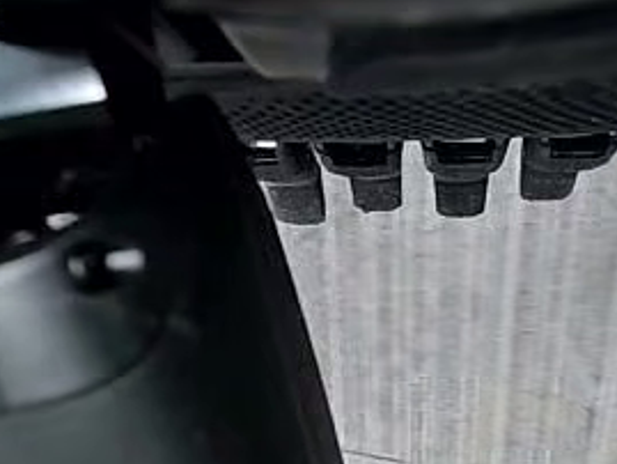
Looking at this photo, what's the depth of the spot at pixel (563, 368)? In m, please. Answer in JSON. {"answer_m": 0.688}
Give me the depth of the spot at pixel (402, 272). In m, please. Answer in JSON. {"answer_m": 0.744}
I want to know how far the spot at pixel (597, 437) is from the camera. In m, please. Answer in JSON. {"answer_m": 0.689}
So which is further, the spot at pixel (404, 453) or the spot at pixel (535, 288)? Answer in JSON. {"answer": "spot at pixel (404, 453)"}
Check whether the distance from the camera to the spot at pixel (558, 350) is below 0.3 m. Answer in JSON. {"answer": false}
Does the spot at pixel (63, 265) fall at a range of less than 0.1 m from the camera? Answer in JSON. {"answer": true}
